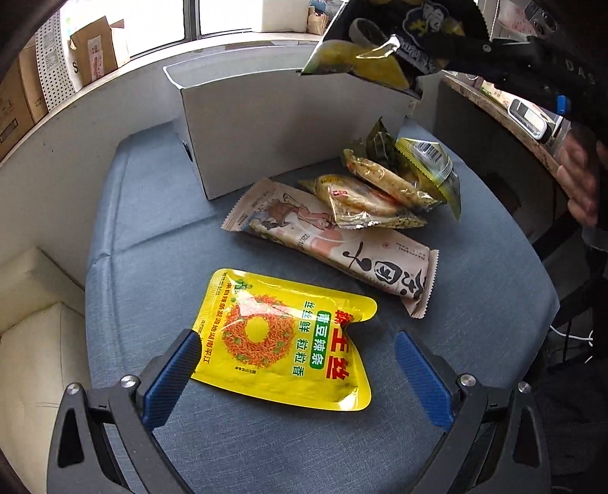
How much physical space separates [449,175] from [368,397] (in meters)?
0.213

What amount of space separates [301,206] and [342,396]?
0.485 feet

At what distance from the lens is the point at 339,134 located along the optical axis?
0.240m

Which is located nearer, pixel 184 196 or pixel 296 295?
pixel 296 295

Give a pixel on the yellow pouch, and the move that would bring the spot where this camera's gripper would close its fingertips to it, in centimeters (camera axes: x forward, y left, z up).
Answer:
[283,338], offset (1.0, 1.0, -1.2)

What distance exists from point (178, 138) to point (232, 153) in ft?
0.619

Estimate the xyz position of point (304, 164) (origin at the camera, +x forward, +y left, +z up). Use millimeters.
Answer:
(253, -5, 115)

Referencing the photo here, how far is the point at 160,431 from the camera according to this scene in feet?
0.367

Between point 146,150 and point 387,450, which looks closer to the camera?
point 387,450

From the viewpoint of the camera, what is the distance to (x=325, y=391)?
0.126m

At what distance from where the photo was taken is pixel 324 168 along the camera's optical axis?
258 mm

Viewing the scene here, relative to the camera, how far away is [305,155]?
0.243 meters

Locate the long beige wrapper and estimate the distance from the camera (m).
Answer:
[330,236], 0.178 m

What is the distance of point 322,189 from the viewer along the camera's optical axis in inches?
7.28

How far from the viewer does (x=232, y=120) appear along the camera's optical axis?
162mm

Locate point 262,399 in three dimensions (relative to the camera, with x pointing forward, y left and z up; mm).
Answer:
(136, 25, -90)

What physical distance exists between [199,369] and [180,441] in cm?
6.0

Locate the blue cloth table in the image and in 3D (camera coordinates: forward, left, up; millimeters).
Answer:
[494,266], at (207, -231, -3)

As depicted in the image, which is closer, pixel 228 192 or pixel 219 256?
pixel 219 256

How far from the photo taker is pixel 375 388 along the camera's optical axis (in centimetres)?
14.3
